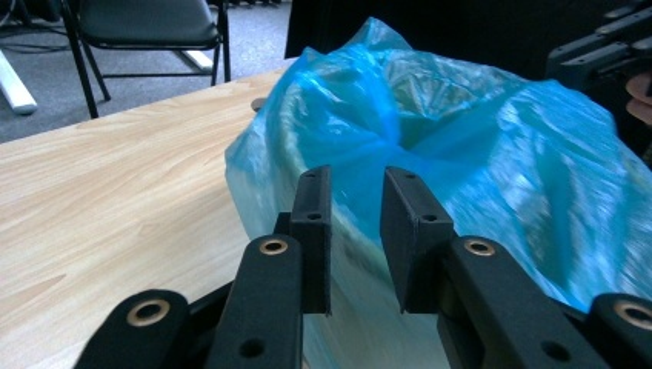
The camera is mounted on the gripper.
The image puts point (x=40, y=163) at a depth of 14.0 inches.
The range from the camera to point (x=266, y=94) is 21.3 inches.
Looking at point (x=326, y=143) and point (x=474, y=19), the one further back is point (x=474, y=19).
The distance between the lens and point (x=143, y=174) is 14.7 inches.
